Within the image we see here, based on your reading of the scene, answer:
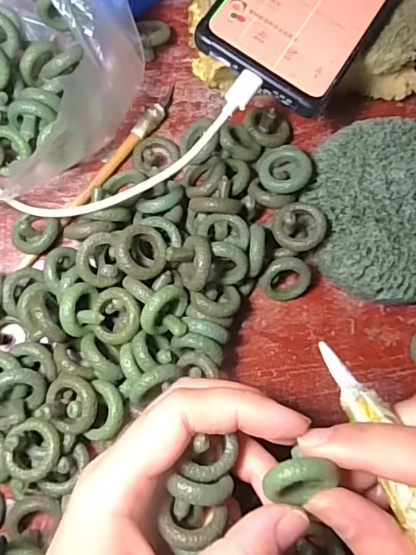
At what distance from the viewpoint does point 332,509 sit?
0.174m

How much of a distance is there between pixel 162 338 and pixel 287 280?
0.079m

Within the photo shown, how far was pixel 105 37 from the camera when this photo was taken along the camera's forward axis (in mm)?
254

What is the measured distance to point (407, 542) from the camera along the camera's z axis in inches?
6.85

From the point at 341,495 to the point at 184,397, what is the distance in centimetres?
6.4

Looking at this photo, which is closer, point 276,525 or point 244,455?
point 276,525

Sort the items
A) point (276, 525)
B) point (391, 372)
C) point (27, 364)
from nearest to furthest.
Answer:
point (276, 525)
point (27, 364)
point (391, 372)

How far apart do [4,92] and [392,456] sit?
25.1 cm

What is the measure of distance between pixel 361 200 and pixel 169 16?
0.166 m

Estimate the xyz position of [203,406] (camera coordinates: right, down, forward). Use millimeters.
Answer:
(-2, 47, 182)

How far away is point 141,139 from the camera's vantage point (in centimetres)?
27.7

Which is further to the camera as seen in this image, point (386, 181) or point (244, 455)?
point (386, 181)

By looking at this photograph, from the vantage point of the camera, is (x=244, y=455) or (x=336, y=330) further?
(x=336, y=330)

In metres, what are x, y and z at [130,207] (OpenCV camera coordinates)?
(-0.042, -0.038, 0.262)

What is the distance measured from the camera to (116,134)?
28.1 centimetres

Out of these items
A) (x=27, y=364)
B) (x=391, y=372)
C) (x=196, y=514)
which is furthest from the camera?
(x=391, y=372)

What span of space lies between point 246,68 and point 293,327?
0.457 feet

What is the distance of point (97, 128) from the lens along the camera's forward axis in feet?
0.903

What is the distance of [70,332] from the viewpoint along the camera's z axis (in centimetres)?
24.0

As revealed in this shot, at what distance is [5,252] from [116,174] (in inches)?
2.99

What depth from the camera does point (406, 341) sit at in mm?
277

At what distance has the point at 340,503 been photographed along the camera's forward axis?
0.174 meters

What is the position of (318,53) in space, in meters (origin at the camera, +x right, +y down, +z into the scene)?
(0.055, -0.113, 0.242)
